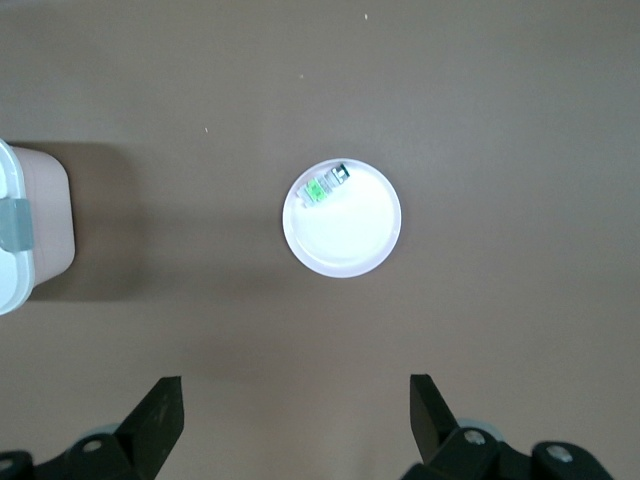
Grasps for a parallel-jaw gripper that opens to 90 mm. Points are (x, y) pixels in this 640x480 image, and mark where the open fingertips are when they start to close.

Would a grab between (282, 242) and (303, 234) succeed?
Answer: Yes

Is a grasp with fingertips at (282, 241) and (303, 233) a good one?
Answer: Yes

